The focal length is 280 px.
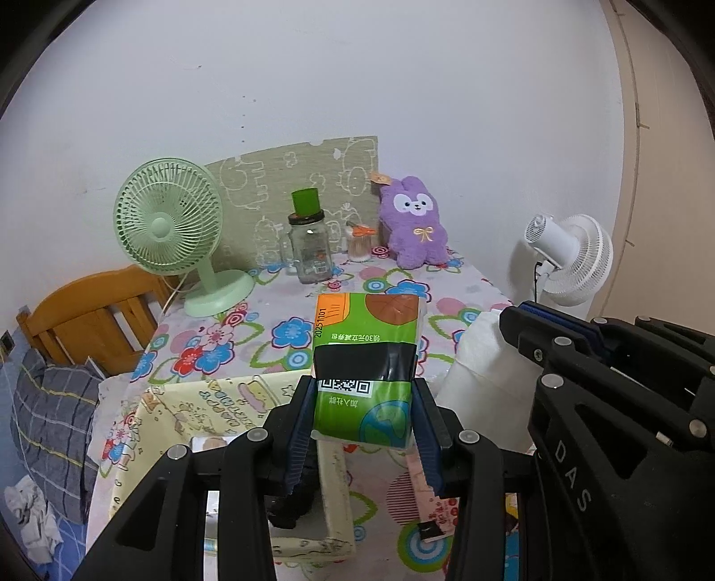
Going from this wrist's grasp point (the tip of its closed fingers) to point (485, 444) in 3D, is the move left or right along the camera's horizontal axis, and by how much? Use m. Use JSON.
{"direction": "right", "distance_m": 0.037}

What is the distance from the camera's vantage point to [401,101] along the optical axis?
1.623 feet

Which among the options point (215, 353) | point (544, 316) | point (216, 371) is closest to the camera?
point (544, 316)

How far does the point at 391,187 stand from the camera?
22.75 inches

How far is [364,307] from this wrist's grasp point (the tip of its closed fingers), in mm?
37

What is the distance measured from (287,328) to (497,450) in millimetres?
414

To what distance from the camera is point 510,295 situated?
2.933ft

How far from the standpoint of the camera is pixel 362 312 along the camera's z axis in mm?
130

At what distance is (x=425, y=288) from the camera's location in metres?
0.508

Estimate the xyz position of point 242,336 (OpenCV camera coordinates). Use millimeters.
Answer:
(-199, 41, 435)

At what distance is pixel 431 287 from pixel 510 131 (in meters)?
0.544

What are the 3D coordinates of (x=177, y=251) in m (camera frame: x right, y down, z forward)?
(-0.306, -0.102, 0.379)

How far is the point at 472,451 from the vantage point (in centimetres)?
6.7

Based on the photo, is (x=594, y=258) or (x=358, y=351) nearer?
(x=358, y=351)

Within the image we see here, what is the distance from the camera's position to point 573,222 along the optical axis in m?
0.615

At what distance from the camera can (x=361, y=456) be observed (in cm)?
25.8

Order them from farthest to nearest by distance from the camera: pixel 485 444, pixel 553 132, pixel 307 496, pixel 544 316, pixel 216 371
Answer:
pixel 553 132
pixel 216 371
pixel 307 496
pixel 544 316
pixel 485 444

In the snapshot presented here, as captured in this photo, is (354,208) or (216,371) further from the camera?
(354,208)

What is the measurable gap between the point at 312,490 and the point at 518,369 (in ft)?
0.617

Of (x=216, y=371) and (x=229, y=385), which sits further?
(x=216, y=371)

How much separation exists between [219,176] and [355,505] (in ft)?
2.160

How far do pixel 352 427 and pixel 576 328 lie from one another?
10.3 centimetres

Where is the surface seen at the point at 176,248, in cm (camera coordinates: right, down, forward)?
(-30.6, -10.6, 37.5)

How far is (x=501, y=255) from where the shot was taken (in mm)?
791

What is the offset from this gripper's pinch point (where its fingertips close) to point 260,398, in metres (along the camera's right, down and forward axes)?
(-0.092, 0.046, 0.105)

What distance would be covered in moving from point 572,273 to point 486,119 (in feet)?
1.564

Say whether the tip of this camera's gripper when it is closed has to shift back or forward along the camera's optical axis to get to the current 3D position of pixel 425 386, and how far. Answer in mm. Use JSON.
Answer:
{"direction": "back", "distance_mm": 22}
